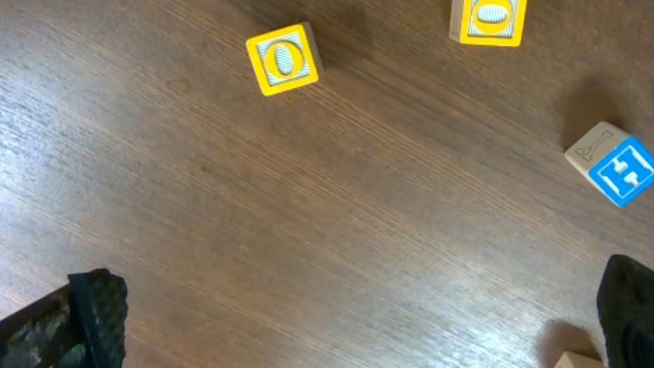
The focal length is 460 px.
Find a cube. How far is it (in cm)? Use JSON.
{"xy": [609, 157], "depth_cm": 23.8}
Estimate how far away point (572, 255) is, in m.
0.289
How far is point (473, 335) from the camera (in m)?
0.309
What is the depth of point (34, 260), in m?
0.306
